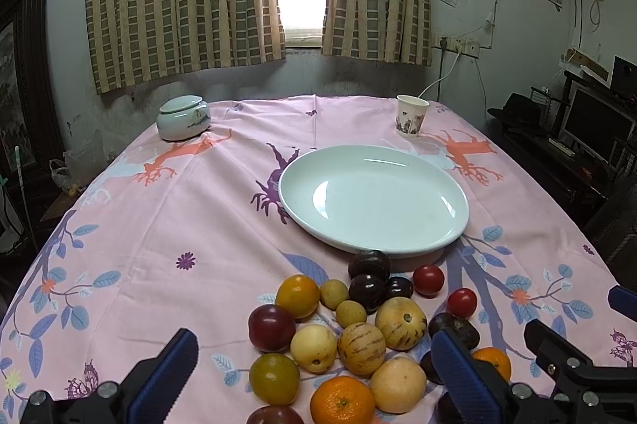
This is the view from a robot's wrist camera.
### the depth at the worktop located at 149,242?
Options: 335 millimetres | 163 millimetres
335 millimetres

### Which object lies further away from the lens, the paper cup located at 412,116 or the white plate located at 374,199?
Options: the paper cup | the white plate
the paper cup

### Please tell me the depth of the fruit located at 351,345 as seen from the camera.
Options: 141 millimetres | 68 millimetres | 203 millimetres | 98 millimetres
203 millimetres

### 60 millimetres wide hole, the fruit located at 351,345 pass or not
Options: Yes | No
Yes

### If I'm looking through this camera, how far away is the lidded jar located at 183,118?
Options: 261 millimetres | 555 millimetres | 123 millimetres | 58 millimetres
555 millimetres

